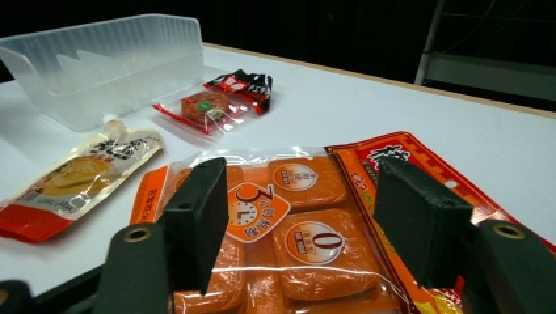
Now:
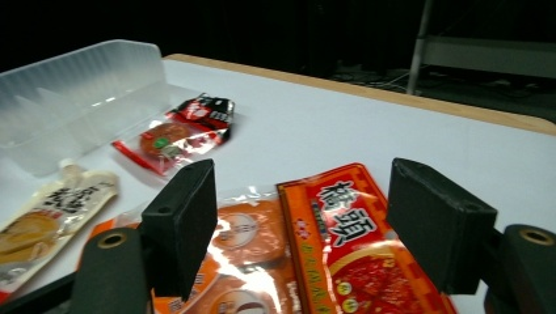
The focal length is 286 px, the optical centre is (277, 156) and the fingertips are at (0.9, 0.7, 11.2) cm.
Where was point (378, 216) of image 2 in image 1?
[434, 170]
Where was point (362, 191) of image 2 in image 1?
[413, 152]
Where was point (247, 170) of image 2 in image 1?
[293, 134]
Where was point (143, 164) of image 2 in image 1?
[188, 123]
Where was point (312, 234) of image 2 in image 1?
[369, 187]
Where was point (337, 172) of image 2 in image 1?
[384, 138]
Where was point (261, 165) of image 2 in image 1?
[306, 131]
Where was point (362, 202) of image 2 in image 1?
[415, 160]
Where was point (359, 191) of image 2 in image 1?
[410, 152]
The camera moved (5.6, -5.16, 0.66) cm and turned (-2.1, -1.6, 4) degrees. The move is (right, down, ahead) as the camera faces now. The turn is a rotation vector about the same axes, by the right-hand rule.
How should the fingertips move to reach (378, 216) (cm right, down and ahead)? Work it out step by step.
Match in image 1: (434, 170)
Lens distortion: small
Without the rotation = (434, 170) rotated by (2.1, 1.6, -4) degrees = (445, 148)
Shift in y = 148 − 216 = -68 px
Pixels from centre = 148 − 156 = -8 px
Depth = (focal length × move down − pixels from centre × move ahead) ÷ shift = (286 × (-5.16) − (-8) × 0.66) ÷ (-68) = (-1475.76 − (-5.28)) ÷ (-68) = -1470.48 ÷ (-68) = 21.6 cm
Right of the camera = (x − centre x) × depth ÷ focal length = (378 − 277) × 21.6 ÷ 286 = 7.6 cm
Down from the camera = (y − centre y) × depth ÷ focal length = (216 − 156) × 21.6 ÷ 286 = 4.5 cm
Offset = (right, down, depth) − fingertips = (7.6, 4.5, 21.6) − (0.9, 0.7, 11.2) = (6.7, 3.8, 10.4) cm
Between the fingers? no
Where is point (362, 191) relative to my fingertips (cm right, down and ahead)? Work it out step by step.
Match in image 1: (413, 152)
Lens distortion: small
Without the rotation = (413, 152) rotated by (2.1, 1.6, -4) degrees = (422, 131)
Shift in x = 422 − 362 = 60 px
Pixels from centre = 422 − 277 = 145 px
Depth = (focal length × move right − pixels from centre × move ahead) ÷ shift = (286 × 5.6 − 145 × 0.66) ÷ 60 = (1601.6 − 95.7) ÷ 60 = 1505.9 ÷ 60 = 25.1 cm
Right of the camera = (x − centre x) × depth ÷ focal length = (362 − 277) × 25.1 ÷ 286 = 7.5 cm
Down from the camera = (y − centre y) × depth ÷ focal length = (191 − 156) × 25.1 ÷ 286 = 3.1 cm
Offset = (right, down, depth) − fingertips = (7.5, 3.1, 25.1) − (0.9, 0.7, 11.2) = (6.6, 2.4, 13.9) cm
Between the fingers? no
